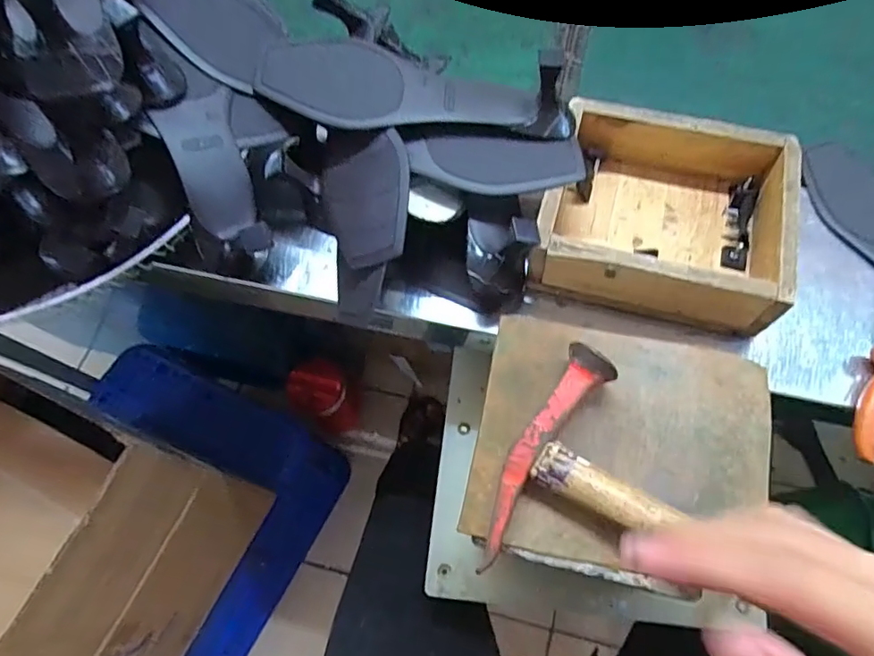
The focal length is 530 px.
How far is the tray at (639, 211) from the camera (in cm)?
41.6
